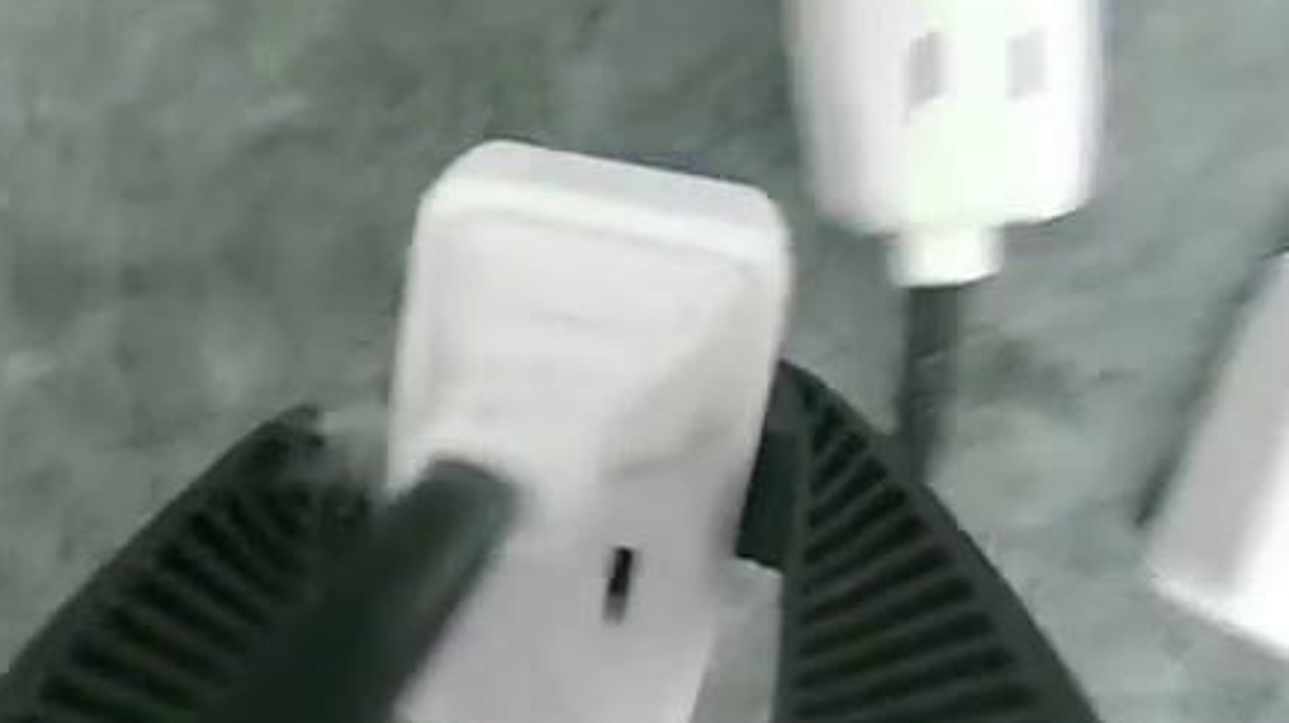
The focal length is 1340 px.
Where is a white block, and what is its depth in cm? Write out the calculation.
Location: (597, 291)
Edges: (389, 440), (739, 506)
Size in pixels = sqrt((739 - 389)**2 + (506 - 440)**2) = 356 px
Physical size ~ 3.0 cm
Distance from the camera = focal length * physical size / size in pixels = 1340 * 3.0 / 356 = 11.3 cm
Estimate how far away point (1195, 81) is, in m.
0.17
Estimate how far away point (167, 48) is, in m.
0.15
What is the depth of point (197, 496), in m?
0.11
